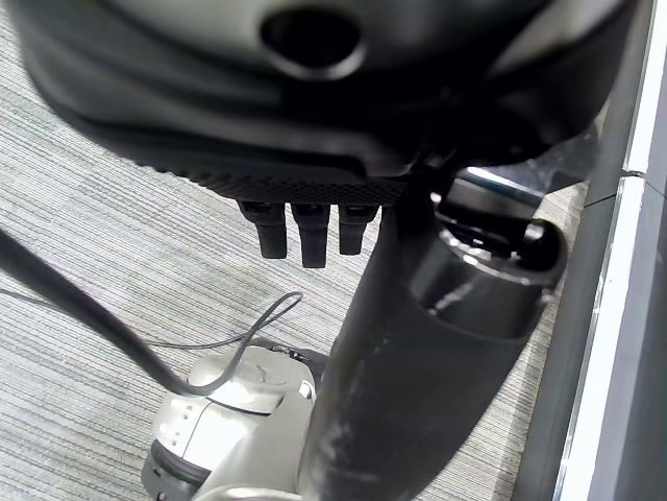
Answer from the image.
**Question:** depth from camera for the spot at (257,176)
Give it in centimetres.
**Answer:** ~6.8 cm.

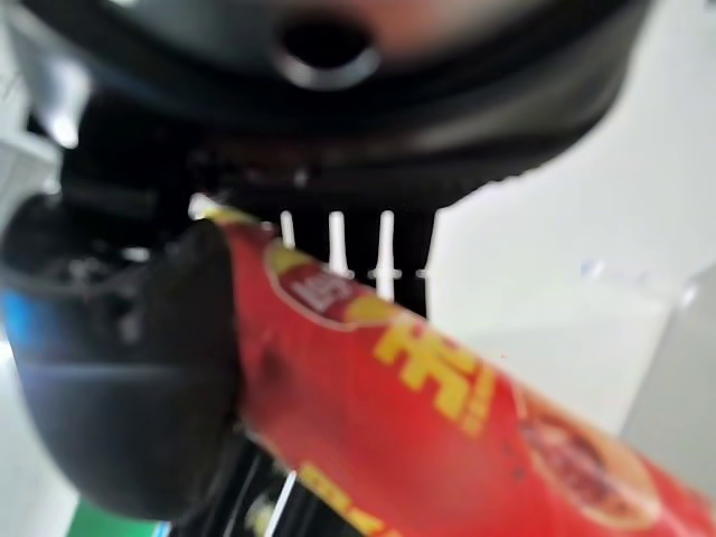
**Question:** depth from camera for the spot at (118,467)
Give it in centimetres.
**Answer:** ~5.1 cm.

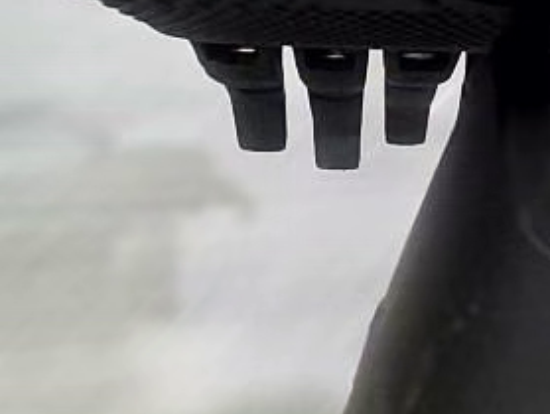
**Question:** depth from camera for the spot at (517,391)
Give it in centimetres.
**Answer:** ~6.3 cm.

